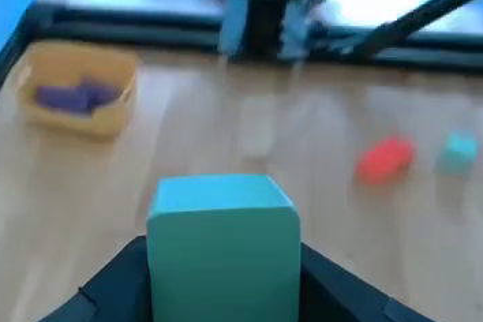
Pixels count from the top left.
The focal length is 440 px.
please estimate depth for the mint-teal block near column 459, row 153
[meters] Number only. 0.512
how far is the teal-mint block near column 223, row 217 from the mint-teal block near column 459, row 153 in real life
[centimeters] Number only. 53.2
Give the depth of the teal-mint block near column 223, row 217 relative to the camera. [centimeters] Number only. 8.5
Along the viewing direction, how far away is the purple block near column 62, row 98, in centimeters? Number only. 58.1
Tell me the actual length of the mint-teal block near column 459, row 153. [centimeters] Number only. 5.0
